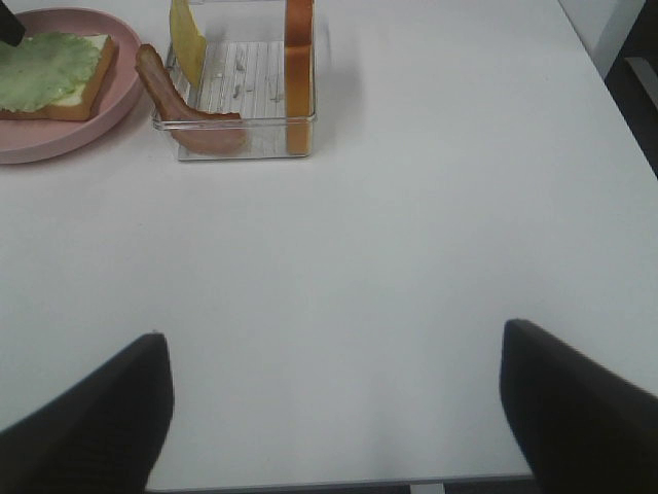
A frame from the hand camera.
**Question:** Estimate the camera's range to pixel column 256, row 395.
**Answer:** About 0.336 m from the camera.

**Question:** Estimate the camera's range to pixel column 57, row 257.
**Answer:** About 0.398 m from the camera.

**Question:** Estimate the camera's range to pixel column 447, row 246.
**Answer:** About 0.402 m from the camera.

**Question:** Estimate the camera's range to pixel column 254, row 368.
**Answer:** About 0.346 m from the camera.

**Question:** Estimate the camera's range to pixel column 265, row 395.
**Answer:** About 0.336 m from the camera.

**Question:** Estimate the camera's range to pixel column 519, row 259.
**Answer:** About 0.395 m from the camera.

